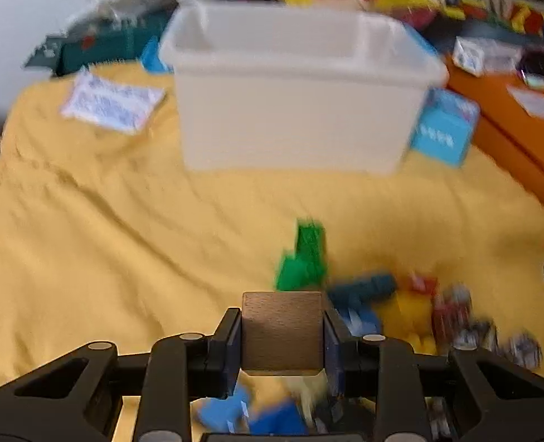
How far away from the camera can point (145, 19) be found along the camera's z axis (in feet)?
1.969

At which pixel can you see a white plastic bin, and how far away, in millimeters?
(294,97), 373 millimeters

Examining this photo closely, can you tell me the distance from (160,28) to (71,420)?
0.615m

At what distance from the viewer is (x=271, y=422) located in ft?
0.730

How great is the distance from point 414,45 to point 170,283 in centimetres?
35.2

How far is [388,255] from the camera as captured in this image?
36.2cm

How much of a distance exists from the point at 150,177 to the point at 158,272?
136 mm

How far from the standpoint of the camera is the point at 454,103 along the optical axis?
0.497 m

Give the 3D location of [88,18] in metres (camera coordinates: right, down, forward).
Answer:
(-0.304, -0.335, 0.580)

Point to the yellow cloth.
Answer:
(87, 231)

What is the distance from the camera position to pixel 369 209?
0.410 metres

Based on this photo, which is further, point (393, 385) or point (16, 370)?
point (16, 370)

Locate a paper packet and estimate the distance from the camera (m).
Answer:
(110, 102), 0.484 m

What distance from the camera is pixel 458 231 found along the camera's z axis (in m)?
0.388

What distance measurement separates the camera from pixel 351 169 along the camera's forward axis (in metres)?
0.447

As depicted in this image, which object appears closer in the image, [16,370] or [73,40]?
[16,370]

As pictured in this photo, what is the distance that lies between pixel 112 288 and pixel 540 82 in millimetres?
635

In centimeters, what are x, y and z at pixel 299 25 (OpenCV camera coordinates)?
(3.4, -24.5, 47.8)

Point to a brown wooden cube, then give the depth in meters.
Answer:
(281, 334), 0.140 meters

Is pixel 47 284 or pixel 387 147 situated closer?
pixel 47 284

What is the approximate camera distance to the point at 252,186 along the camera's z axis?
1.376 ft
